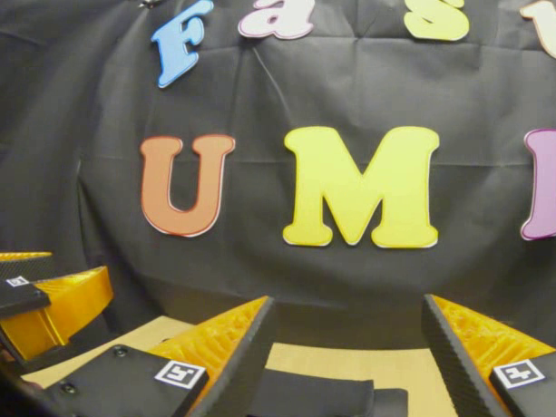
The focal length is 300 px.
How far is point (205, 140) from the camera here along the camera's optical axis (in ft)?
2.626

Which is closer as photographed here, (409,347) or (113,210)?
(409,347)

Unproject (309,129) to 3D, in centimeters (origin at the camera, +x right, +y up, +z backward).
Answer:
(7.5, 22.5, -70.3)

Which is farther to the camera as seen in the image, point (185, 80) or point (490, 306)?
point (185, 80)

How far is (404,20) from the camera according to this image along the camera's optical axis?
2.058 ft

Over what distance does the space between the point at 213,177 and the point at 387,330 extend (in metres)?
0.660

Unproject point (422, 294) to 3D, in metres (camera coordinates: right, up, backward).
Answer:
(0.337, -0.248, -0.620)

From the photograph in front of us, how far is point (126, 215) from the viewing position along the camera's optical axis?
85.4cm

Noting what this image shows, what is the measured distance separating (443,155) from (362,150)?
0.201 meters

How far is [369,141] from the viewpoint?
0.662m

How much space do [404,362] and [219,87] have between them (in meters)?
0.994

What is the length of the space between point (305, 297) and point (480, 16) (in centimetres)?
108.9

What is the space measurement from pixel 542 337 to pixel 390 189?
73.0 cm

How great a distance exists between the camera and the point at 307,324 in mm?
736

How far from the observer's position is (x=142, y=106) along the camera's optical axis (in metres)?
0.848

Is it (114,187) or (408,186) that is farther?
(114,187)

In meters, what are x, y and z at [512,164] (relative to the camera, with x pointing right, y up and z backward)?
(0.562, 0.113, -0.529)

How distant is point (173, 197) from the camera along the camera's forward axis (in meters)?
0.835

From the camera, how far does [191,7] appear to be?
0.827m

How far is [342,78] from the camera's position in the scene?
2.228 feet

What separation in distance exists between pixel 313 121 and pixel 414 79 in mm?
299
